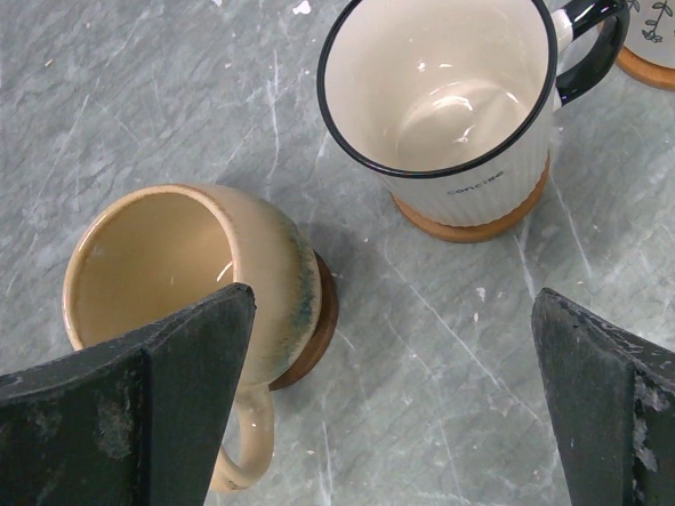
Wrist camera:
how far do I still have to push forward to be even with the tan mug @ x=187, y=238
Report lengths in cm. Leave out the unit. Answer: 7.4
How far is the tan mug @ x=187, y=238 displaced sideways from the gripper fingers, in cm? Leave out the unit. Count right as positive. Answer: -10.7
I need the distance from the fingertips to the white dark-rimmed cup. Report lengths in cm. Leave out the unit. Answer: 12.8
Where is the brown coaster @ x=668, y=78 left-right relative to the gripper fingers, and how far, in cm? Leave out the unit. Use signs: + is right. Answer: +13.8
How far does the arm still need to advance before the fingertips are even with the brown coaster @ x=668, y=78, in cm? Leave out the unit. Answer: 14.2
